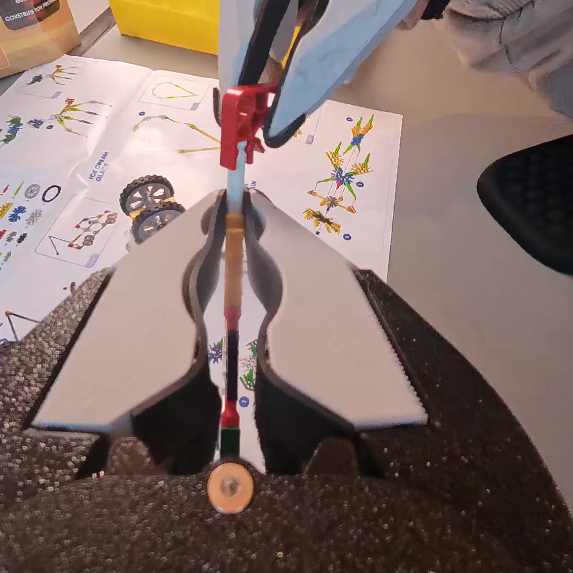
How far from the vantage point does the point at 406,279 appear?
32.9 centimetres

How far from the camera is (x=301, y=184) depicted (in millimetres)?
363

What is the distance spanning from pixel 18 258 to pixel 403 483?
33.5cm

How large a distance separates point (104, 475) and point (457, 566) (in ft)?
0.156

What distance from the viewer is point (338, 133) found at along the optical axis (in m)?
0.398

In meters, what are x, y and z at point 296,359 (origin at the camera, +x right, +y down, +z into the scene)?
(0.001, 0.013, 0.078)

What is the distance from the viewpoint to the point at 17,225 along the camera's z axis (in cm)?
31.1

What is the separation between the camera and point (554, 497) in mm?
64

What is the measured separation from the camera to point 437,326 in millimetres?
314

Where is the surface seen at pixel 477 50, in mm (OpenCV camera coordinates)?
(122, -155, 256)

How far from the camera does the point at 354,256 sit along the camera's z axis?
0.334 m

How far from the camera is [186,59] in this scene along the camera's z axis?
1.436 feet

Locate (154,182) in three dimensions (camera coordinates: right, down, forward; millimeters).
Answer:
(-108, -85, 301)

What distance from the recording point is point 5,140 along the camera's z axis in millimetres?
351
